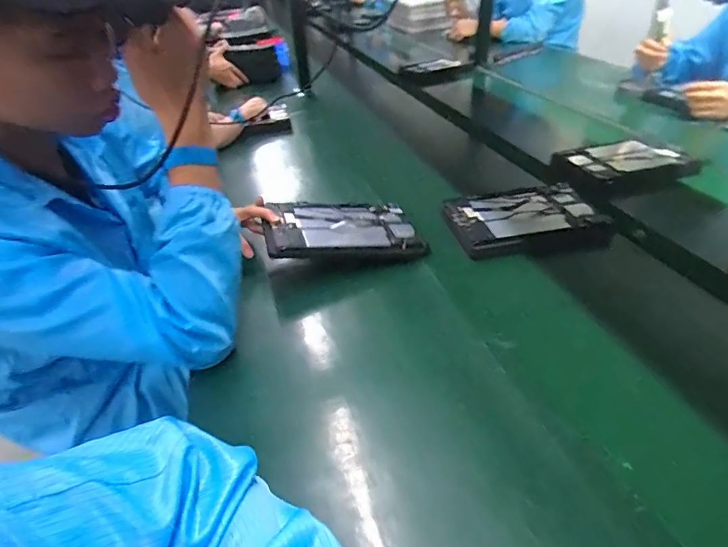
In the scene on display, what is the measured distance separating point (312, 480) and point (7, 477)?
24.9 centimetres

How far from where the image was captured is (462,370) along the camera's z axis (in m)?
0.50

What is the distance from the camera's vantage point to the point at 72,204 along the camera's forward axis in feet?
1.77

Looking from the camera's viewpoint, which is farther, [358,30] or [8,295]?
[358,30]

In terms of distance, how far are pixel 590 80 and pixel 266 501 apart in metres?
2.17

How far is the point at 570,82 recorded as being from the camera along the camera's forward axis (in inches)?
74.63

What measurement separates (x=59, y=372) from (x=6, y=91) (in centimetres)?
38.7

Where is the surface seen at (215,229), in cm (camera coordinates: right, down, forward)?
(-16.4, -4.9, 47.3)

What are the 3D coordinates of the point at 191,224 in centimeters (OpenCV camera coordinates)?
(-18.5, -5.3, 45.9)

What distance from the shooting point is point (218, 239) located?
1.552 feet

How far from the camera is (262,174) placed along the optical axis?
1.15m

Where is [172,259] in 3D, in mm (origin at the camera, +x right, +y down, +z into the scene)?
(-211, -15, 469)

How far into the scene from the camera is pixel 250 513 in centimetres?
32.4

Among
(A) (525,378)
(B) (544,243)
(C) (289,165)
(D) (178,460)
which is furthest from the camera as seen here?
(C) (289,165)

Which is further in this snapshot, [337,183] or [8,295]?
[337,183]

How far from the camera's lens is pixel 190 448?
313mm

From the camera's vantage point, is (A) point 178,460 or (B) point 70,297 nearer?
(A) point 178,460

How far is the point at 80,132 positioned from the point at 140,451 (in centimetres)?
36.9

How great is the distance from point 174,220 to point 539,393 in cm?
43.9

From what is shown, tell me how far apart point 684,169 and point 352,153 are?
2.754ft

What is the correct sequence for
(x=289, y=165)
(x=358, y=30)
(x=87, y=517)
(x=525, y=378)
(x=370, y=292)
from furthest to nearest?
(x=358, y=30) > (x=289, y=165) > (x=370, y=292) > (x=525, y=378) > (x=87, y=517)

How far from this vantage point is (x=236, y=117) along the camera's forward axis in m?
1.17

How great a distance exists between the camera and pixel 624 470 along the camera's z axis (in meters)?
0.40
